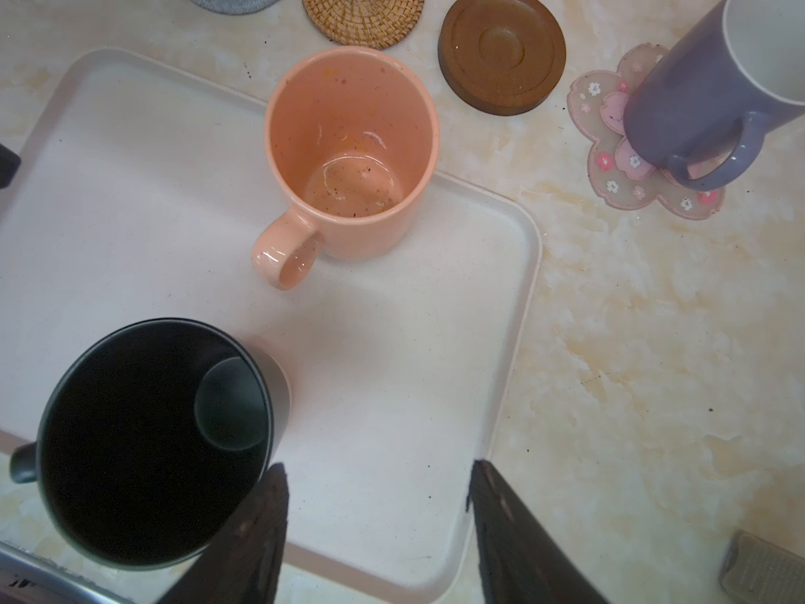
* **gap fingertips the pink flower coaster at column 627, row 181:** 31.6 cm
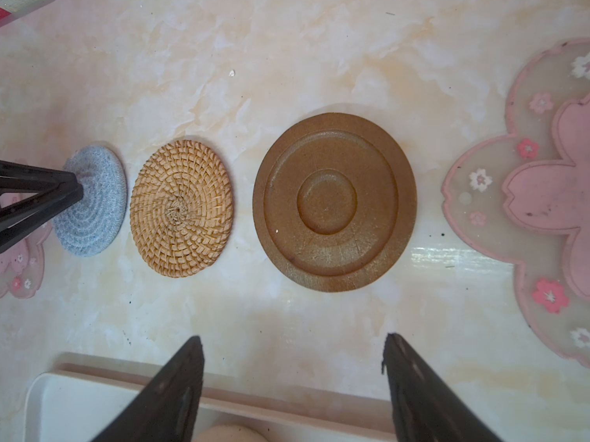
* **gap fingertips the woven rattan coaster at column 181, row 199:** 16.5 cm
